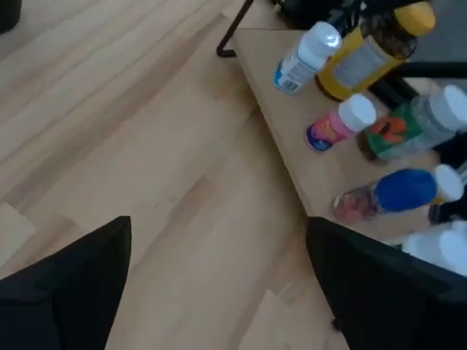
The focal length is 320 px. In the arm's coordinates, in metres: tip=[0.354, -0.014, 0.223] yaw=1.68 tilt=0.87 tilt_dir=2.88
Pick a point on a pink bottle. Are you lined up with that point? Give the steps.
Pink bottle: at (345, 121)
Going straight down, the gripper lands at: (111, 293)
Gap right in the image: about 0.216 m
Gap up in the image: about 0.177 m
Image right, in the arm's axes = (cos(yaw), sin(yaw)) = (cos(1.68), sin(1.68)) = (-0.109, 0.994)
Image up, in the arm's axes = (-sin(yaw), cos(yaw)) = (-0.994, -0.109)
Move = gap right * image right + gap up * image up = 0.216 * (-0.109, 0.994) + 0.177 * (-0.994, -0.109) = (-0.199, 0.195) m
New position = tip + move = (0.354, -0.014) + (-0.199, 0.195) = (0.155, 0.181) m
Length of the move = sqrt((-0.199)^2 + 0.195^2) = 0.279 m
Lined up (within 0.02 m)? 0.279 >= 0.02, so no
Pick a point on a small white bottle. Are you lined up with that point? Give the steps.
Small white bottle: at (305, 59)
Going straight down, the gripper lands at: (111, 293)
Gap right in the image: about 0.178 m
Gap up in the image: about 0.257 m
Image right, in the arm's axes = (cos(yaw), sin(yaw)) = (cos(1.68), sin(1.68)) = (-0.109, 0.994)
Image up, in the arm's axes = (-sin(yaw), cos(yaw)) = (-0.994, -0.109)
Move = gap right * image right + gap up * image up = 0.178 * (-0.109, 0.994) + 0.257 * (-0.994, -0.109) = (-0.275, 0.149) m
New position = tip + move = (0.354, -0.014) + (-0.275, 0.149) = (0.079, 0.135) m
Length of the move = sqrt((-0.275)^2 + 0.149^2) = 0.313 m
Lined up (within 0.02 m)? 0.313 >= 0.02, so no
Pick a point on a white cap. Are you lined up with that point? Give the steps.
White cap: at (454, 111)
Going straight down, the gripper lands at: (111, 293)
Gap right in the image: about 0.323 m
Gap up in the image: about 0.184 m
Image right, in the arm's axes = (cos(yaw), sin(yaw)) = (cos(1.68), sin(1.68)) = (-0.109, 0.994)
Image up, in the arm's axes = (-sin(yaw), cos(yaw)) = (-0.994, -0.109)
Move = gap right * image right + gap up * image up = 0.323 * (-0.109, 0.994) + 0.184 * (-0.994, -0.109) = (-0.218, 0.301) m
New position = tip + move = (0.354, -0.014) + (-0.218, 0.301) = (0.136, 0.287) m
Length of the move = sqrt((-0.218)^2 + 0.301^2) = 0.372 m
Lined up (within 0.02 m)? 0.372 >= 0.02, so no
